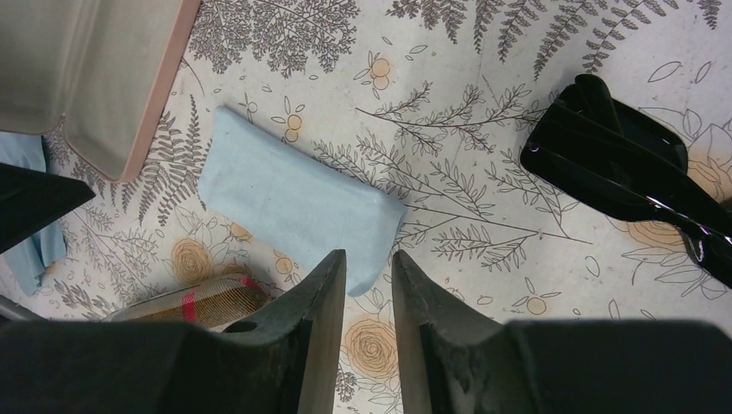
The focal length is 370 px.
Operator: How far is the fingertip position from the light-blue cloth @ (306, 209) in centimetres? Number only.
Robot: 9.2
